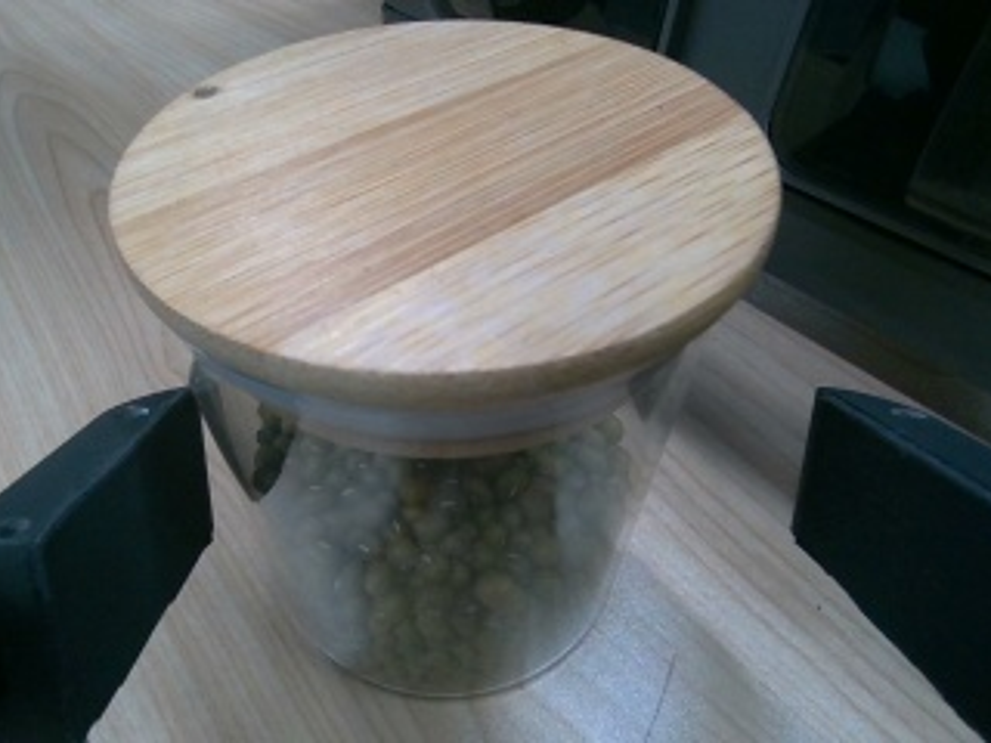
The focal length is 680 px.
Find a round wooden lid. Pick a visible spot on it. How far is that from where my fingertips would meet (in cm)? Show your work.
Where the fingertips would meet: at (498, 410), depth ≈ 11.2 cm
Round wooden lid: at (444, 212), depth ≈ 7.8 cm
Forward = object depth - fingertip depth = 7.8 - 11.2 = -3.4 cm
Right of the fingertips ≈ -0.9 cm
Down from the fingertips ≈ -2.5 cm
Straight-line distance = √(forward² + right² + down²) = √((-3.4)² + (-0.9)² + (-2.5)²) = 4.3 cm
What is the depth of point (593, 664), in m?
0.14
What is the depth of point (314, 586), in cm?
10.9
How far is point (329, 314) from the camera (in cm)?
6.7
